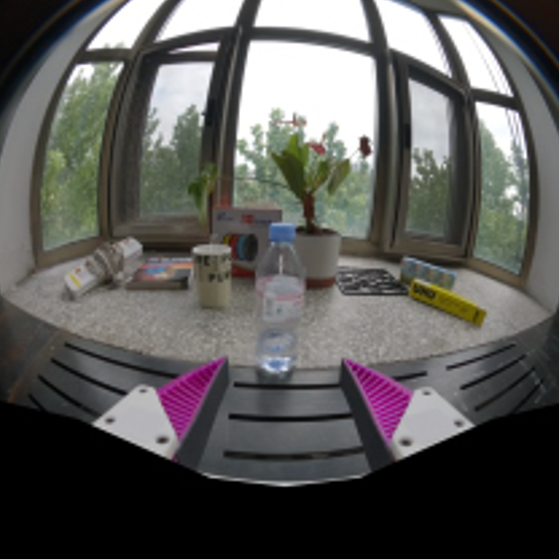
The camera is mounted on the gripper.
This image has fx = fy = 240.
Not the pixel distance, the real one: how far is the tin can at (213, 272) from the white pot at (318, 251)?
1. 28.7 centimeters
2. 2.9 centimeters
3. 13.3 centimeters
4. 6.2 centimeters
1. 28.7 centimeters
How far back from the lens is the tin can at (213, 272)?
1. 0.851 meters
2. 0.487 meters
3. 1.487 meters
2. 0.487 meters
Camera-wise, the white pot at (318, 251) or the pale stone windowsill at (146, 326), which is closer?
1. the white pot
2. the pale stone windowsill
2. the pale stone windowsill
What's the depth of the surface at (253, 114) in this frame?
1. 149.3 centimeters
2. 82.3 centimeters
2. 82.3 centimeters
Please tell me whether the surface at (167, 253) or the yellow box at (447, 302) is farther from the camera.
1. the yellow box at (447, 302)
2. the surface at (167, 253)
2. the surface at (167, 253)
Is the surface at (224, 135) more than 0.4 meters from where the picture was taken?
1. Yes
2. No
1. Yes
